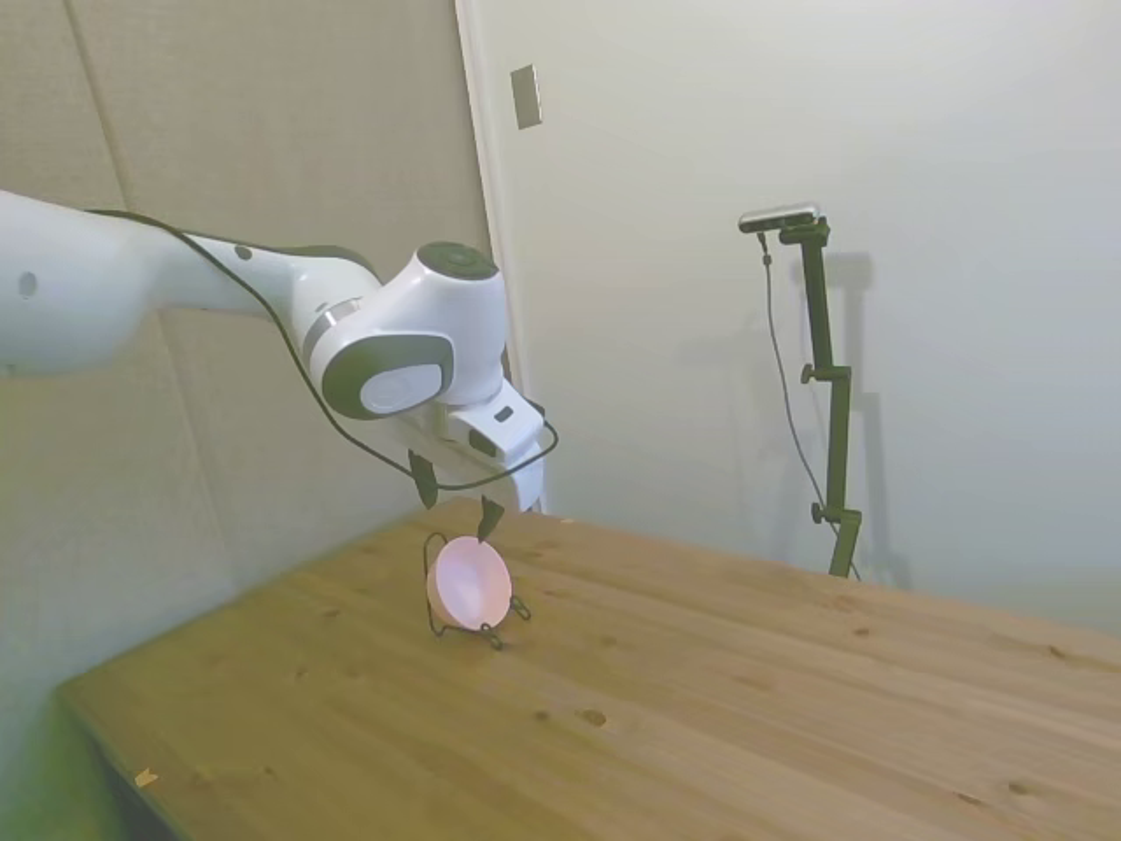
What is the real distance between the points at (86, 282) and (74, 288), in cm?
0.8
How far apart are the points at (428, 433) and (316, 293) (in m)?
0.197
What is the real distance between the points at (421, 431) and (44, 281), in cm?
38.1
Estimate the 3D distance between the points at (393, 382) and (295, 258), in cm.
15.3
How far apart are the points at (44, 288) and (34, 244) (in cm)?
2.5
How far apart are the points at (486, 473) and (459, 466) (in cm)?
3.7
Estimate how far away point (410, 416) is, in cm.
72.9
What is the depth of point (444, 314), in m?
0.567
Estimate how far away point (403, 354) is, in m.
0.551
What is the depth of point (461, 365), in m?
0.606
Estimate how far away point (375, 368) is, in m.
0.543
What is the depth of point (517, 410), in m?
0.667
